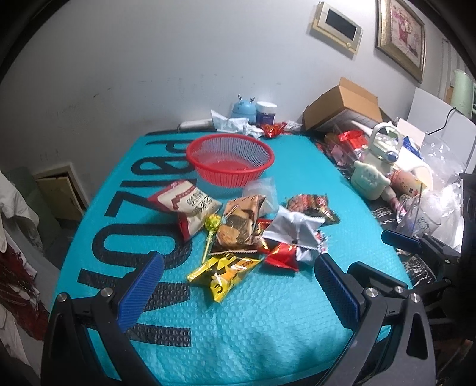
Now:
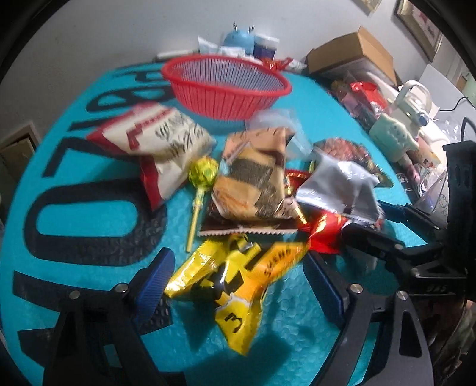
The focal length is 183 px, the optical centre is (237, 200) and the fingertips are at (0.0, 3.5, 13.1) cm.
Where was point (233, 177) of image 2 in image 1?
[227, 225]
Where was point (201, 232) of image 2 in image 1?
[210, 254]
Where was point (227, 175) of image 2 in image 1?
[225, 224]
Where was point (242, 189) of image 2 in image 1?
[231, 231]
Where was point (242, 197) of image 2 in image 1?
[231, 235]
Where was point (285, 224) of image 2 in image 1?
[250, 248]
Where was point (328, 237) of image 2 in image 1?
[281, 256]
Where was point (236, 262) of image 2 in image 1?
[223, 262]
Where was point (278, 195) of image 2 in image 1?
[247, 233]
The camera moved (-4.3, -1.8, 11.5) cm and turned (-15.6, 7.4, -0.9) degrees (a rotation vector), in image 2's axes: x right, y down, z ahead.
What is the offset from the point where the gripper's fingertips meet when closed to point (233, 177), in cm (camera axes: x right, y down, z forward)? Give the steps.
In image 1: (227, 225)
Lens distortion: small
Corrected for the turn = (227, 225) rotated by (15.6, -7.4, 0.9) degrees = (203, 174)
Parallax in x = 203 − 233 = -30 px
Pixels from centre = 203 − 237 = -34 px
Depth = (focal length × move right − pixels from centre × move ahead) / parallax = (183 × (-4.3) − (-34) × 11.5) / (-30) = (-786.9 − (-391)) / (-30) = -395.9 / (-30) = 13.2 cm
Right of the camera = (x − centre x) × depth / focal length = (233 − 237) × 13.2 / 183 = -0.3 cm
Down from the camera = (y − centre y) × depth / focal length = (177 − 200) × 13.2 / 183 = -1.7 cm
From the fingertips = (right, down, depth) − fingertips = (-0.3, -1.7, 13.2) − (0.0, 3.5, 13.1) = (-0.3, -5.2, 0.1) cm
Between the fingers? no
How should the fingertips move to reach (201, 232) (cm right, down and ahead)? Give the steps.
In image 1: (210, 254)
Lens distortion: too large to triangulate
Depth ≈ 12.9 cm
Right of the camera = (x − centre x) × depth / focal length = (201 − 237) × 12.9 / 183 = -2.5 cm
Down from the camera = (y − centre y) × depth / focal length = (232 − 200) × 12.9 / 183 = 2.3 cm
From the fingertips = (right, down, depth) − fingertips = (-2.5, 2.3, 12.9) − (0.0, 3.5, 13.1) = (-2.5, -1.2, -0.2) cm
Between the fingers? maybe
